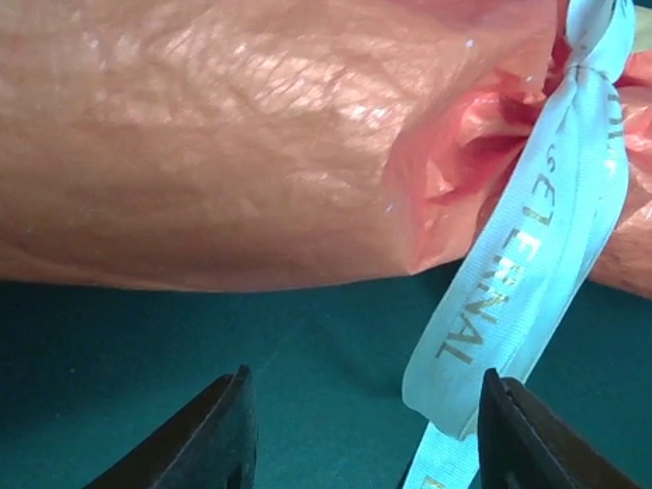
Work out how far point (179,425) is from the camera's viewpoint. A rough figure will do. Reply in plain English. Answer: The depth is 0.07 m.
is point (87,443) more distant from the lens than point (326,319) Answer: nope
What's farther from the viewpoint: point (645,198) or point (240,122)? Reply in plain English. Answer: Point (645,198) sits farther back.
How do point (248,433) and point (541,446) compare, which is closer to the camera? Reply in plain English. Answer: Point (541,446) is nearer the lens.
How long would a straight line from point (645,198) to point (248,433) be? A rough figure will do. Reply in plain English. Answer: 0.15 m
